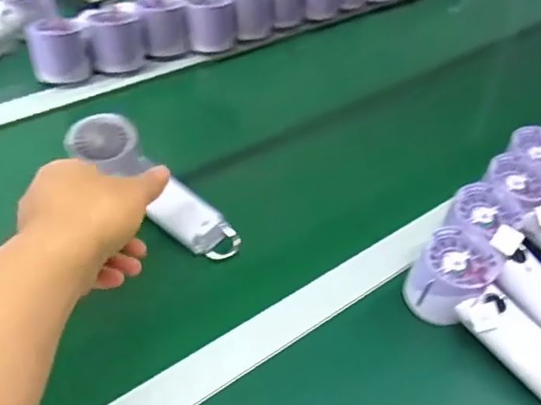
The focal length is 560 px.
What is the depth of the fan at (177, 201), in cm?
53.2
